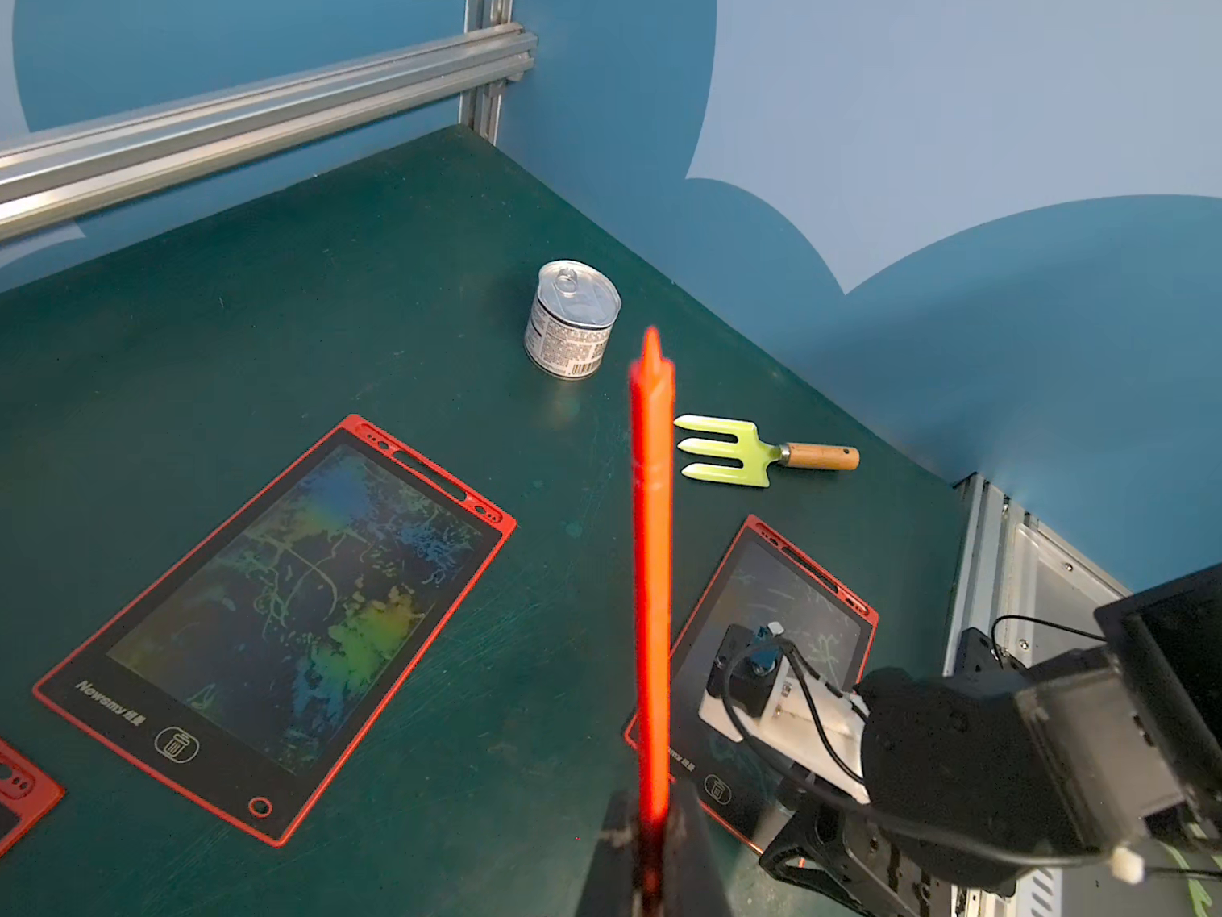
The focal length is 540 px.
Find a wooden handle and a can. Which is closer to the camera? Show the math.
Wooden handle: pixel (804, 456), depth ≈ 52.6 cm
Can: pixel (573, 311), depth ≈ 44.5 cm
Compare the depths: 44.5 < 52.6
Answer: can
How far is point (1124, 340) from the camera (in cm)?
50.3
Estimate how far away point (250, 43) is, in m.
0.40
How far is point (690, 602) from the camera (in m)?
0.42
